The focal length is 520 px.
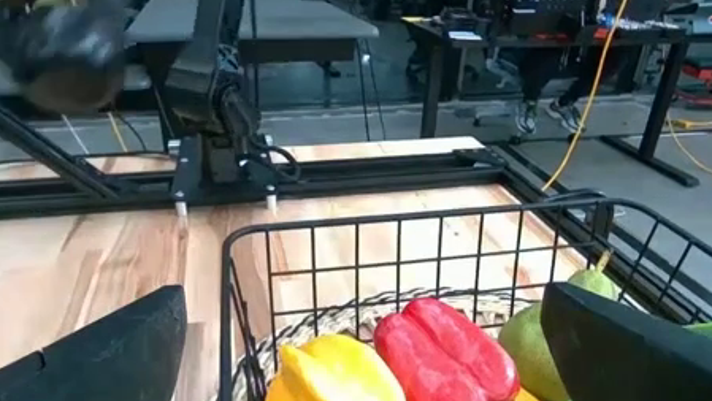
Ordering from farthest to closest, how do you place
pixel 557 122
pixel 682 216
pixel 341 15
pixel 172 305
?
pixel 557 122
pixel 682 216
pixel 341 15
pixel 172 305

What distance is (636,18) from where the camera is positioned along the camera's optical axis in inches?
97.04

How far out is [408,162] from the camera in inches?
28.47

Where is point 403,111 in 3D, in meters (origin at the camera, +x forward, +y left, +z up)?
(3.597, -0.320, 0.609)

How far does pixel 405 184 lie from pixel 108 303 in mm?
382

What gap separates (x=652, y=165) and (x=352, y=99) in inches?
73.38

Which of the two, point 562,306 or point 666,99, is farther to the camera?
point 666,99

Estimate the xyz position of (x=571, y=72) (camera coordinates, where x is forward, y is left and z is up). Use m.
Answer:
(2.750, -1.108, 0.663)

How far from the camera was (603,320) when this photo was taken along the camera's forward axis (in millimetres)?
89

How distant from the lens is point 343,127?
332.9 centimetres

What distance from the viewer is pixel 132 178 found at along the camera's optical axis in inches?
24.86

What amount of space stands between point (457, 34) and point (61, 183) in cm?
200.8

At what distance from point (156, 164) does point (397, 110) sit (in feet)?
9.896

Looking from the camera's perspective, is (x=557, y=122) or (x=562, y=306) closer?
(x=562, y=306)

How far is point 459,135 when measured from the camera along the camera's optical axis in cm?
316.7

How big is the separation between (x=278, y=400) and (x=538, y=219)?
425mm

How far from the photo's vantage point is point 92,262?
496 mm

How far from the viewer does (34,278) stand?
46.7 cm

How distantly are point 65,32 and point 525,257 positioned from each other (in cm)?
44.9

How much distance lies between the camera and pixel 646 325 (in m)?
0.086

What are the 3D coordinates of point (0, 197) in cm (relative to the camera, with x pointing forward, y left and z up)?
(58.1, 42.0, 0.4)

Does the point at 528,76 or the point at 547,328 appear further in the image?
the point at 528,76

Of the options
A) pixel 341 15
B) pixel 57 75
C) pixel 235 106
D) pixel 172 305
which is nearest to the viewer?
pixel 172 305
